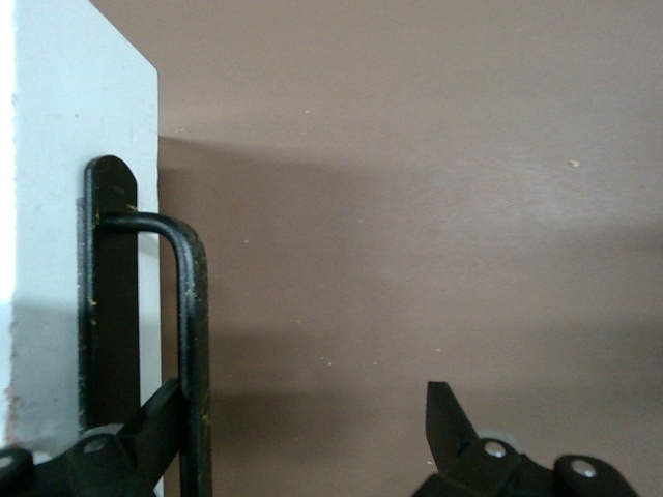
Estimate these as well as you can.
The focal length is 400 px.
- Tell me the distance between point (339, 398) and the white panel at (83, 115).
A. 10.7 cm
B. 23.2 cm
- B.
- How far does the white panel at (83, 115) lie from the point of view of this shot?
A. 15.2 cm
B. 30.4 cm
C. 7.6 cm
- A.
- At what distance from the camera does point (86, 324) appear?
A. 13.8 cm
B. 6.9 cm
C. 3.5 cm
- A.
